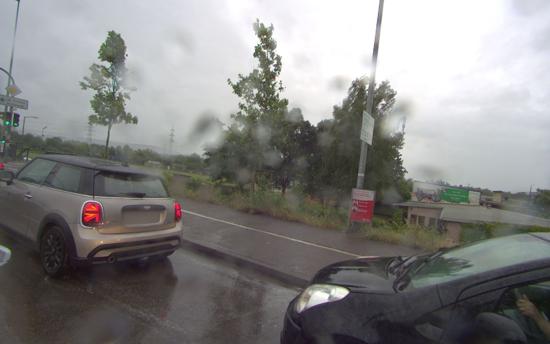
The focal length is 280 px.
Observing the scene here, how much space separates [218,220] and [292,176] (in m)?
35.8

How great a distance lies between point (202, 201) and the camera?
11.0 meters

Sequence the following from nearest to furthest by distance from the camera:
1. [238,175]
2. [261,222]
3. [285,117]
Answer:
[261,222] → [285,117] → [238,175]

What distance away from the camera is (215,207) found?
984 cm

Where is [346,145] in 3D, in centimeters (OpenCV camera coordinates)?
(847, -395, 3427)

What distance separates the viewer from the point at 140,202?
3774mm

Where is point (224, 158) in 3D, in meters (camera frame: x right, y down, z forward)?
(-8.39, -3.25, 45.72)

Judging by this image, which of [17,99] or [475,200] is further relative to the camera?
[475,200]

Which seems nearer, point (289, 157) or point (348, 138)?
point (348, 138)

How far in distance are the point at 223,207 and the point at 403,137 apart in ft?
95.9

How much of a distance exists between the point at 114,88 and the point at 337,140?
22.5 meters

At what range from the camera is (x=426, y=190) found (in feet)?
167

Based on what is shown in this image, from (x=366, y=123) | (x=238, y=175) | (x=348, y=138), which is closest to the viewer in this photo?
(x=366, y=123)

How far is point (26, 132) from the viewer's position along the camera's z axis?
18906mm

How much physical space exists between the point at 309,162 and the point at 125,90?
85.5 ft

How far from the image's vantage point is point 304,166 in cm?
3982

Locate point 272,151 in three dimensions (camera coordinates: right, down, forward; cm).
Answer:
(-48, -359, 3757)

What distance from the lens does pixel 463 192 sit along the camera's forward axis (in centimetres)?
4783

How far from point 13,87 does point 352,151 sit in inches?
1175

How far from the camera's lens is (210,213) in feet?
28.6

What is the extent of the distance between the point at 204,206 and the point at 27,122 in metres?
17.4

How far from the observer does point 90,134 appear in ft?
69.1

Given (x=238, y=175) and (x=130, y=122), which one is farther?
(x=238, y=175)
